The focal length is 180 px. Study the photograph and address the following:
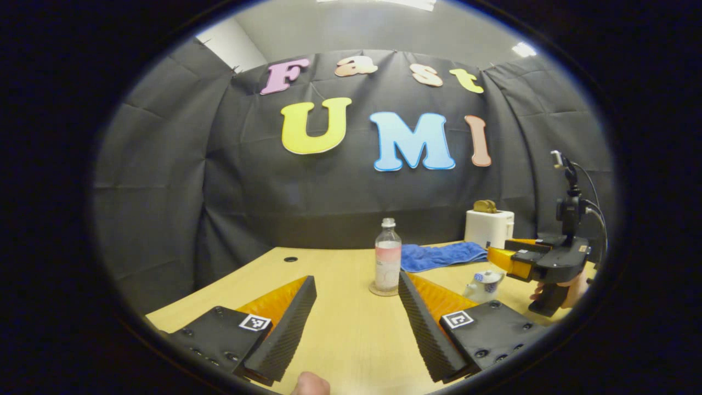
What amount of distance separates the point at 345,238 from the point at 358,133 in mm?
538

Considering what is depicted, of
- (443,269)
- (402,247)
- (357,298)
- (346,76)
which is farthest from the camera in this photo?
(346,76)

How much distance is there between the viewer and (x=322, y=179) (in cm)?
75.3

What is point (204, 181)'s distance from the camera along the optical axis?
0.77 metres

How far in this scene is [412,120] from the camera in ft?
2.38

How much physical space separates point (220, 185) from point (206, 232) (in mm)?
345

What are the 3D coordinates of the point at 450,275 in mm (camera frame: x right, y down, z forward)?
(296, 249, 422)

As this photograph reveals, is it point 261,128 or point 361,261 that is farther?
point 261,128

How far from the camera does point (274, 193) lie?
2.502 ft

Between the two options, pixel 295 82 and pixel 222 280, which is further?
pixel 295 82

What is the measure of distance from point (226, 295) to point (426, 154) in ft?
3.14

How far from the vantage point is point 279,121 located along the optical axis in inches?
29.28

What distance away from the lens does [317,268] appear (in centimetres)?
55.9

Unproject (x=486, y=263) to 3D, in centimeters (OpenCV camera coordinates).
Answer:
(46.2, 24.0, 43.2)

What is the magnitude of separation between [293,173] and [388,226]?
0.53 metres

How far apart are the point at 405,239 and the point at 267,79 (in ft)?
4.27

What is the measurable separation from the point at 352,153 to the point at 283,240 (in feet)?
1.83

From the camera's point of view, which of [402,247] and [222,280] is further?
[402,247]

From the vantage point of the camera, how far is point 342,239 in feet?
2.52

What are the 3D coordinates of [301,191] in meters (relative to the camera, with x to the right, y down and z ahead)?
(-0.225, -0.051, 0.758)

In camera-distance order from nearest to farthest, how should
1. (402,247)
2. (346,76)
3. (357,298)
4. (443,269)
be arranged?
(357,298)
(443,269)
(402,247)
(346,76)

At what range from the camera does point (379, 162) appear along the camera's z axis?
739 millimetres

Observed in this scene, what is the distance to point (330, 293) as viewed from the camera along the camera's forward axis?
0.40 meters
